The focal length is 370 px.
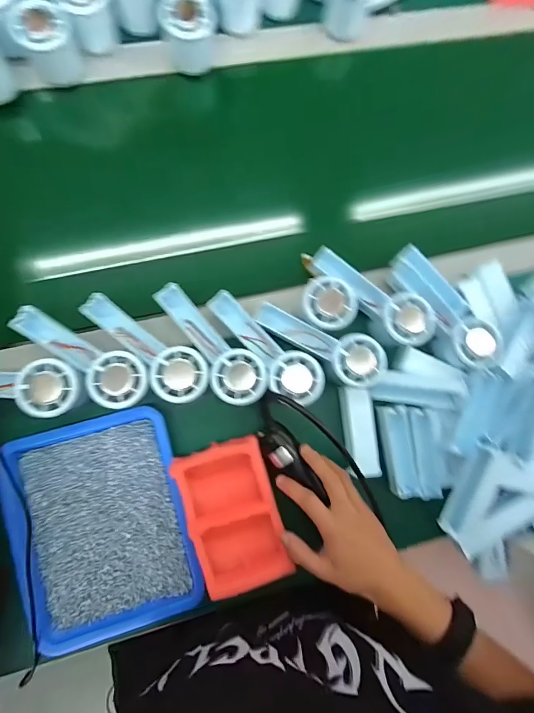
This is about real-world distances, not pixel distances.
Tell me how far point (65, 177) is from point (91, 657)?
777 millimetres

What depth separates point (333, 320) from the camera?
0.40m

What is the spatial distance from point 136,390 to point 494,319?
1.409ft

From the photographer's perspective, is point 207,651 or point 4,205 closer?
point 207,651

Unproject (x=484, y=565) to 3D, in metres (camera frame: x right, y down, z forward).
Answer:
(0.254, 0.244, 0.437)

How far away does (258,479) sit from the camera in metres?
0.40

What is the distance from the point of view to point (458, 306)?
44.8 centimetres

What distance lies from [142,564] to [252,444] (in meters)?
0.17

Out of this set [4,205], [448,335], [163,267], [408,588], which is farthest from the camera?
[163,267]

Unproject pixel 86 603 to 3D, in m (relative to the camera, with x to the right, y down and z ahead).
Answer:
(-0.188, 0.257, 0.392)

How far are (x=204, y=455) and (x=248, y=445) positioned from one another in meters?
0.05

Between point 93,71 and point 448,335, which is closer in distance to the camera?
point 448,335

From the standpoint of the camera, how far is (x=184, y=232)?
2.862 ft

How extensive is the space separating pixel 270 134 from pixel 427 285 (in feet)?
1.91

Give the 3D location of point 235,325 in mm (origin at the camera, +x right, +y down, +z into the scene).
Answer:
(-34, -35, 406)

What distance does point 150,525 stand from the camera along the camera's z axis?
1.341 feet

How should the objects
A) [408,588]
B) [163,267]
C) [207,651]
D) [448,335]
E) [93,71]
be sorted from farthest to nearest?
[163,267] > [93,71] > [448,335] > [408,588] > [207,651]

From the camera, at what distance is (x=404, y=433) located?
0.43m

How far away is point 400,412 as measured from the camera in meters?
0.43

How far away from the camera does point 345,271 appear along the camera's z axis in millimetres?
425

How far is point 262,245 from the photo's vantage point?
88.4 centimetres

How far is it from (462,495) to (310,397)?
0.632ft

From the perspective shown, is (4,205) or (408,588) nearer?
(408,588)
